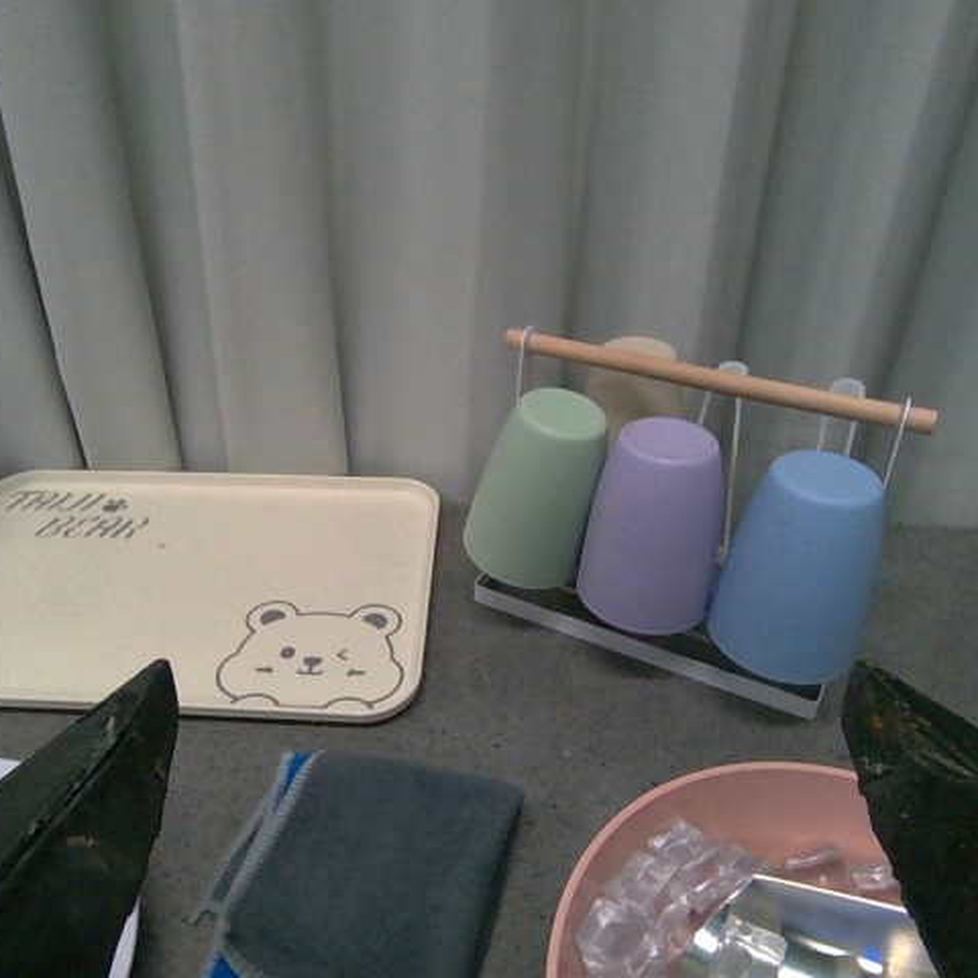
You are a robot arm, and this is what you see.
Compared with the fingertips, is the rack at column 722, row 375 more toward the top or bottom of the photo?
Top
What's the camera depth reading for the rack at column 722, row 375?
Approximately 19.3 inches
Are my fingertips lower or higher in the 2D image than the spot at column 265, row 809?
Higher
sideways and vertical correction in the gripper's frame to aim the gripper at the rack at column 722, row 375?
Right by 6.7 inches and down by 4.4 inches
